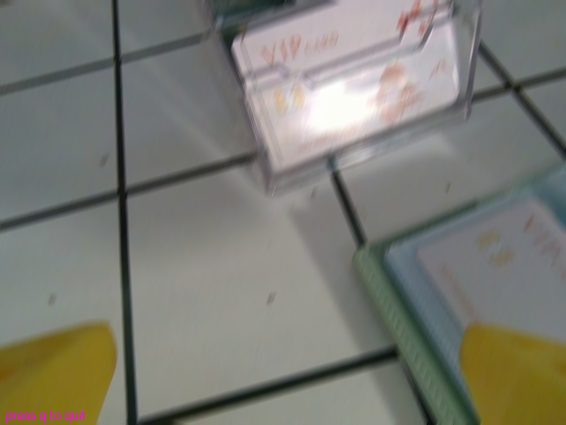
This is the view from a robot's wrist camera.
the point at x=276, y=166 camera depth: 0.151 m
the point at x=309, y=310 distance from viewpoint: 0.134 m
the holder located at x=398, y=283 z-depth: 0.126 m
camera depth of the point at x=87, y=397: 0.083 m
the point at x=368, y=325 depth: 0.129 m
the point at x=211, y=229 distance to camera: 0.154 m
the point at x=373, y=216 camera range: 0.149 m
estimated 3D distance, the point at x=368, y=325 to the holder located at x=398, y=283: 0.019 m
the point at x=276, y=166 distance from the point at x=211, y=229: 0.039 m
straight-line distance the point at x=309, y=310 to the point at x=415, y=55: 0.113 m
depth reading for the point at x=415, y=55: 0.146 m
